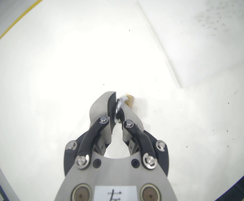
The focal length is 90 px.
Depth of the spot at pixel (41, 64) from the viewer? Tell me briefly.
0.190 m from the camera.
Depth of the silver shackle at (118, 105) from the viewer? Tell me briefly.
0.116 m from the camera.
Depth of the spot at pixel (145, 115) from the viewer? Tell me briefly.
0.167 m from the camera.
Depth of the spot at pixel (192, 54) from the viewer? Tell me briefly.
0.161 m from the camera.
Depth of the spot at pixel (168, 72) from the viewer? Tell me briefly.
0.165 m from the camera.
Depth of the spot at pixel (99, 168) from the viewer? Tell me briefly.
0.057 m from the camera.
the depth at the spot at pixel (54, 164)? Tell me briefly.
0.177 m, roughly.
